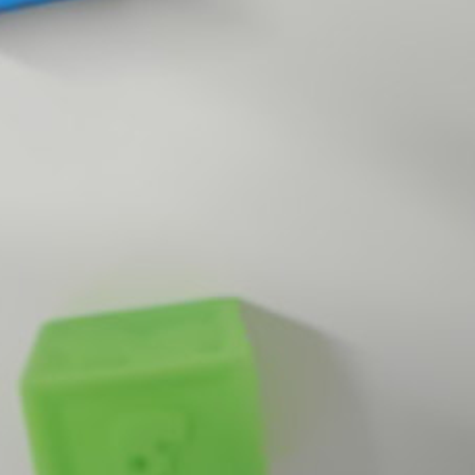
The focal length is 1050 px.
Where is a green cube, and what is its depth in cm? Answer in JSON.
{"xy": [140, 399], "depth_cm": 24.0}
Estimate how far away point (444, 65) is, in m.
0.267
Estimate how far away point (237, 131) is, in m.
0.271
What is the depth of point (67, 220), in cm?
27.8
